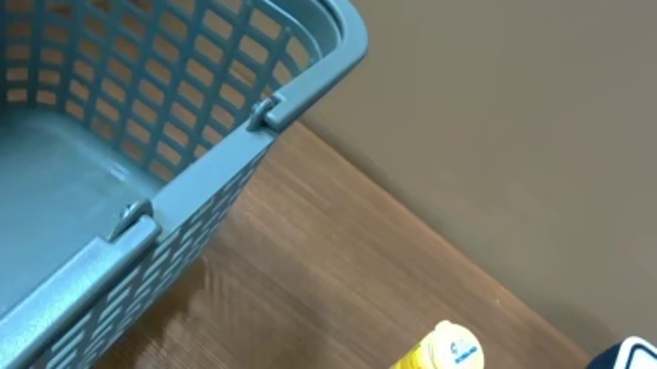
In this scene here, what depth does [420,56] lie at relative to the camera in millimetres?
663

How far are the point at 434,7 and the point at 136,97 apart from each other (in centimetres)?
33.5

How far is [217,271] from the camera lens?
1.788 ft

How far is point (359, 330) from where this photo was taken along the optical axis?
570mm

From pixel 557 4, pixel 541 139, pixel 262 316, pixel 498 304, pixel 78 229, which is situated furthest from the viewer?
pixel 498 304

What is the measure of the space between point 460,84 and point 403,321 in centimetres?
27.9

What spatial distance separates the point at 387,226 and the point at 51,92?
15.69 inches

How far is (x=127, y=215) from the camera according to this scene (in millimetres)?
199

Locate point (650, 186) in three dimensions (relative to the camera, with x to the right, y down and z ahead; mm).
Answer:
(345, 2, 595)

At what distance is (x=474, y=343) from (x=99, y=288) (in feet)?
1.24

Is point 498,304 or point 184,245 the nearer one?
point 184,245

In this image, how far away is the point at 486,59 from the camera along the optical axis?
627 millimetres

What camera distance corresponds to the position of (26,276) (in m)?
0.44

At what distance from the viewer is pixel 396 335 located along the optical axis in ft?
1.92

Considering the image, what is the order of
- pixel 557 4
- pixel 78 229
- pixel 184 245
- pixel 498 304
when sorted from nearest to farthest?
1. pixel 184 245
2. pixel 78 229
3. pixel 557 4
4. pixel 498 304

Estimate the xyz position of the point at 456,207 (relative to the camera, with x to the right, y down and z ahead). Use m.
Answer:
(0.165, 0.030, 0.720)

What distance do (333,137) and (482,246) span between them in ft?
0.80

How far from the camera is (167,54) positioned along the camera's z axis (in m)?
0.48

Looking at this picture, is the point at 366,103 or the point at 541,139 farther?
the point at 366,103

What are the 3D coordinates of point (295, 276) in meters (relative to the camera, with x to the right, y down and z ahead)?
(-0.034, 0.096, 0.583)

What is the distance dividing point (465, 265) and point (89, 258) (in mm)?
589

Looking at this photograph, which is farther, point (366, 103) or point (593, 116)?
point (366, 103)

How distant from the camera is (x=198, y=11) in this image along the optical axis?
1.454 feet
